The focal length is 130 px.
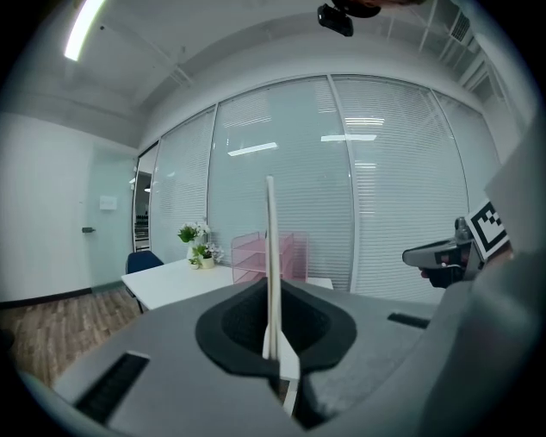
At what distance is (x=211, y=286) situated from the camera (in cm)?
60.7

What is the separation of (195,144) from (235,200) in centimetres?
86.2

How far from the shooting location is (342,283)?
2.354 feet

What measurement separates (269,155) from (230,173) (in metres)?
0.34

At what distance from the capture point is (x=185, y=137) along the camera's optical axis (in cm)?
121.1

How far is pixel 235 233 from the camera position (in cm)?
93.8

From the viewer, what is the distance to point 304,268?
0.74 meters

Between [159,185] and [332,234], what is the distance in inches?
76.91

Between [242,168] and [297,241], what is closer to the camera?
[297,241]

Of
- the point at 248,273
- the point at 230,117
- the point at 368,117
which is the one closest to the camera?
the point at 248,273

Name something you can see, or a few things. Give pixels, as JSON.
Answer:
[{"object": "notebook", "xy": [270, 230]}]

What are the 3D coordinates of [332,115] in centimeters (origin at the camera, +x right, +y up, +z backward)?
(43.9, 75.1, -75.5)

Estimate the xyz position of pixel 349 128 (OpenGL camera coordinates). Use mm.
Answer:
(526, 618, -714)

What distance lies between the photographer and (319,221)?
0.78 metres

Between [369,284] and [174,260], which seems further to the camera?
[174,260]

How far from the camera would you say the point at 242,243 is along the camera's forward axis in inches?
25.06

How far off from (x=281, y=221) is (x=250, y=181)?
37.4 centimetres

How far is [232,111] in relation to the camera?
3.332 feet
